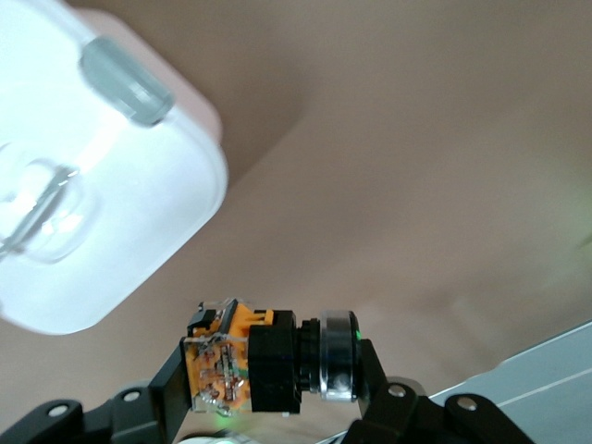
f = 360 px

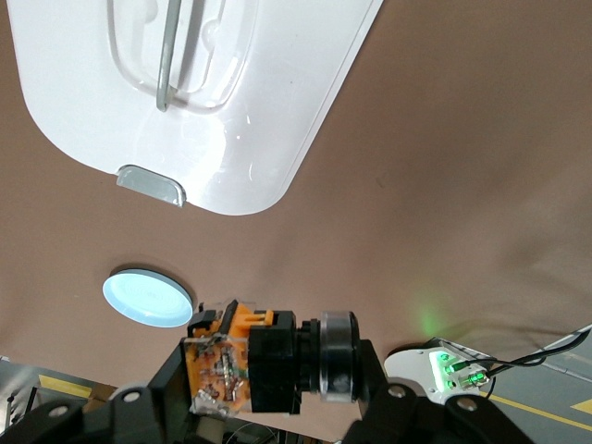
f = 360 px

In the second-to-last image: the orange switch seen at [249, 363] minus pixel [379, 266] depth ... -43.7 cm
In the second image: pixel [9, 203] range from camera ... 61.0 cm
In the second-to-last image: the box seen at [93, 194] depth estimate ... 31.9 cm
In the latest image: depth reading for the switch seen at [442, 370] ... 70.9 cm
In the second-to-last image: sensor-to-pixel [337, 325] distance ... 14.2 cm
